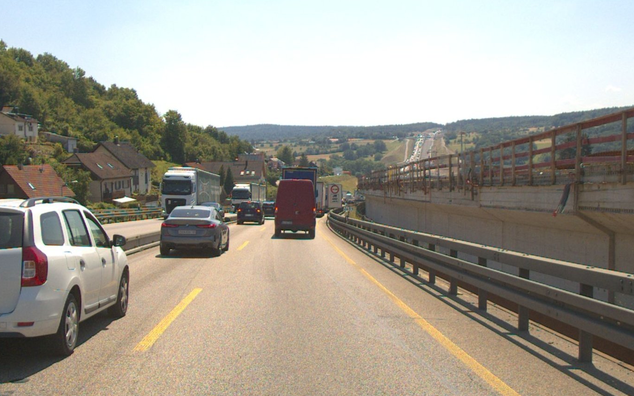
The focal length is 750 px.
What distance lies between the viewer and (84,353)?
7514 mm

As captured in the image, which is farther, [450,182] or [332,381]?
[450,182]

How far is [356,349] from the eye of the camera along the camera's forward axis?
8.19 meters

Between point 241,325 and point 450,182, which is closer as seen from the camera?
point 241,325

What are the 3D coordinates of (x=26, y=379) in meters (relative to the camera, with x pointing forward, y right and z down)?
(6.37, -2.51, 1.50)

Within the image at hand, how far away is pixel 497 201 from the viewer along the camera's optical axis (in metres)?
29.3

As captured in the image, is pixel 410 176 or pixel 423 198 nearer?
pixel 423 198

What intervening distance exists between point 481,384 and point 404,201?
152ft

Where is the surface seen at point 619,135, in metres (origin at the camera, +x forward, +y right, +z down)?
(19.06, 7.52, -1.48)

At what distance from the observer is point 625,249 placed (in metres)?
21.3

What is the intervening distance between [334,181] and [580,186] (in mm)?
34487

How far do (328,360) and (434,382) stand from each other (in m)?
1.27

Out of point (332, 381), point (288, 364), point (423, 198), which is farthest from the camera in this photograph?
point (423, 198)

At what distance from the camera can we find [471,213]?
3555 centimetres

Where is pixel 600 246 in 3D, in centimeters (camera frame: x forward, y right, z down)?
(2254, 837, 137)

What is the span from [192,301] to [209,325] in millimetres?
2402

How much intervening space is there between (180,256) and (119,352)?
46.3 feet

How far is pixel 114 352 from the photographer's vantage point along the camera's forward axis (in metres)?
7.72

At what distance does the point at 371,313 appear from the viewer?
36.0 ft

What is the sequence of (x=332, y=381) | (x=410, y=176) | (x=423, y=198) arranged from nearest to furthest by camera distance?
(x=332, y=381), (x=423, y=198), (x=410, y=176)

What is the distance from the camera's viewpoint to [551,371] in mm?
7297

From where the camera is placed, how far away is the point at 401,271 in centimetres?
1853

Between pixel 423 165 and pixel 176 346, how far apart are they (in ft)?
115
